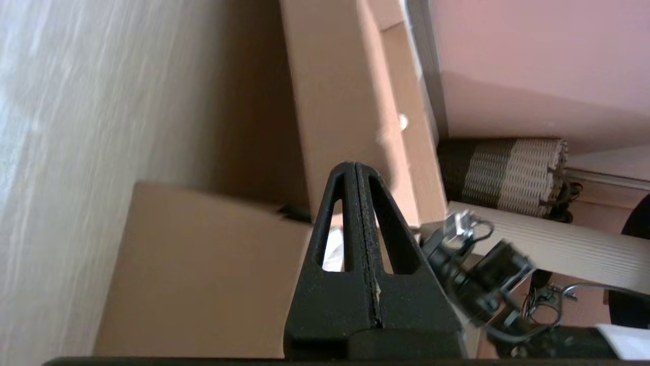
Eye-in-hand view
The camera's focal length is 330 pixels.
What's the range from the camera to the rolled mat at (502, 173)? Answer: 108.5cm
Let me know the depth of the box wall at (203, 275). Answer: 18.2cm
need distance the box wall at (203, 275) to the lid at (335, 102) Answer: 12.1cm
